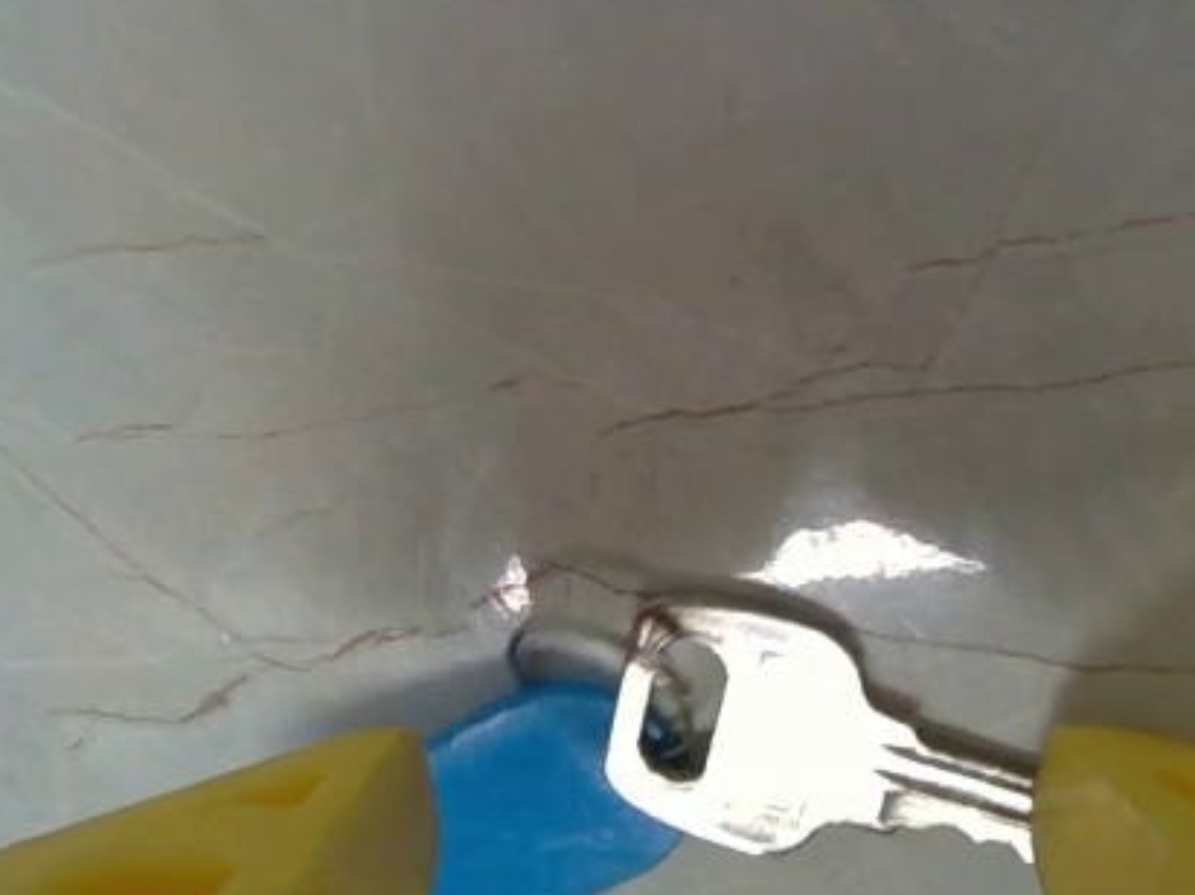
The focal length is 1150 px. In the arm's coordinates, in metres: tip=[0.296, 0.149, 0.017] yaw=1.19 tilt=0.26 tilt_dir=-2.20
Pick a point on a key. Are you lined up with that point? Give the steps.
Key: at (774, 745)
Going straight down, the gripper lands at: (750, 740)
Offset right in the image ≈ 0.001 m
Offset up in the image ≈ -0.001 m
Image right, in the arm's axes = (cos(yaw), sin(yaw)) = (cos(1.19), sin(1.19)) = (0.372, 0.928)
Image up, in the arm's axes = (-sin(yaw), cos(yaw)) = (-0.928, 0.372)
Move = offset right · image right + offset up · image up = 0.001 · (0.372, 0.928) + (-0.001) · (-0.928, 0.372) = (0.001, 0.001) m
Target = tip + move = (0.296, 0.149) + (0.001, 0.001) = (0.297, 0.150) m
Distance to move = √(0.001² + 0.001²) = 0.001 m
Lined up (within 0.02 m)? 0.001 < 0.02, so yes
